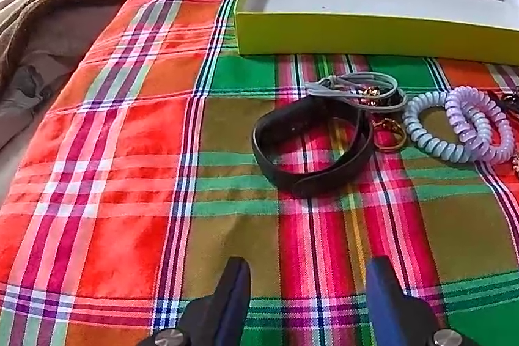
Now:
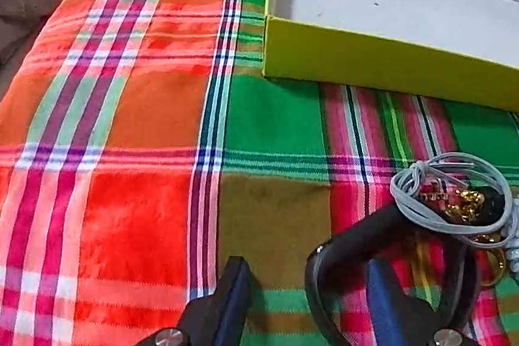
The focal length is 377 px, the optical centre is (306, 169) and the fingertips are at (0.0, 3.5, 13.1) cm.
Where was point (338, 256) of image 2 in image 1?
[271, 120]
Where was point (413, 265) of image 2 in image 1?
[332, 139]
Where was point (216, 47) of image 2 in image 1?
[209, 43]
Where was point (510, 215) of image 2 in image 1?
[407, 104]
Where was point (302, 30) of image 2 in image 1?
[257, 18]
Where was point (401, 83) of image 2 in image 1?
[331, 45]
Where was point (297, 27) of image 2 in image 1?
[253, 16]
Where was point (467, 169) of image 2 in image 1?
[370, 79]
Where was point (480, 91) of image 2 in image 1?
[399, 43]
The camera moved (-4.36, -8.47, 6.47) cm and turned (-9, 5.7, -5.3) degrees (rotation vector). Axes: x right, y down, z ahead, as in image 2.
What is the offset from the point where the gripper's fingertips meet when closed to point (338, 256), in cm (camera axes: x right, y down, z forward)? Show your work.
Same point in image 1: (271, 120)
Lens distortion: small
Corrected for the turn = (271, 120) rotated by (9, -5.7, 5.3) degrees = (239, 52)
Parallax in y = 52 − 256 = -204 px
Pixels from centre = 52 − 169 = -117 px
Depth = (focal length × move down − pixels from centre × move ahead) ÷ parallax = (377 × (-8.47) − (-117) × 6.47) ÷ (-204) = (-3193.19 − (-756.99)) ÷ (-204) = -2436.2 ÷ (-204) = 11.9 cm
Right of the camera = (x − centre x) × depth ÷ focal length = (338 − 306) × 11.9 ÷ 377 = 1.0 cm
Down from the camera = (y − centre y) × depth ÷ focal length = (256 − 169) × 11.9 ÷ 377 = 2.7 cm
From the fingertips = (right, down, depth) − fingertips = (1.0, 2.7, 11.9) − (0.0, 3.5, 13.1) = (1.0, -0.8, -1.2) cm
Between the fingers? yes
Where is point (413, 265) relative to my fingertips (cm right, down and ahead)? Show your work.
Same point in image 1: (332, 139)
Lens distortion: small
Corrected for the turn = (332, 139) rotated by (9, -5.7, 5.3) degrees = (300, 79)
Parallax in y = 79 − 265 = -186 px
Pixels from centre = 79 − 169 = -90 px
Depth = (focal length × move down − pixels from centre × move ahead) ÷ parallax = (377 × (-8.47) − (-90) × 6.47) ÷ (-186) = (-3193.19 − (-582.3)) ÷ (-186) = -2610.89 ÷ (-186) = 14.0 cm
Right of the camera ≈ 4.2 cm
Down from the camera ≈ 3.7 cm
From the fingertips = (right, down, depth) − fingertips = (4.2, 3.7, 14.0) − (0.0, 3.5, 13.1) = (4.2, 0.2, 0.9) cm
Between the fingers? maybe
